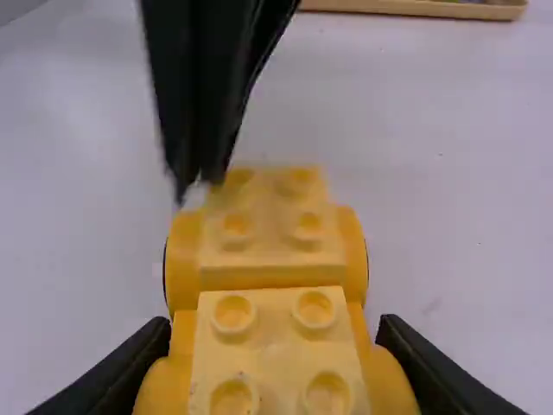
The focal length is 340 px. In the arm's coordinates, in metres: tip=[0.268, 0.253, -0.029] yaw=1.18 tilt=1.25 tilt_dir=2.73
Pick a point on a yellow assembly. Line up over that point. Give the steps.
Yellow assembly: at (272, 269)
Going straight down, the gripper lands at: (280, 335)
Offset right in the image ≈ -0.003 m
Offset up in the image ≈ 0.002 m
Image right, in the arm's axes = (cos(yaw), sin(yaw)) = (cos(1.18), sin(1.18)) = (0.381, 0.925)
Image up, in the arm's axes = (-sin(yaw), cos(yaw)) = (-0.925, 0.381)
Move = offset right × image right + offset up × image up = -0.003 × (0.381, 0.925) + 0.002 × (-0.925, 0.381) = (-0.003, -0.002) m
Goal = tip + move = (0.268, 0.253) + (-0.003, -0.002) = (0.265, 0.251) m
Length of the move = √((-0.003)² + (-0.002)²) = 0.004 m
Lined up already (within 0.02 m)? 0.004 < 0.02, so yes
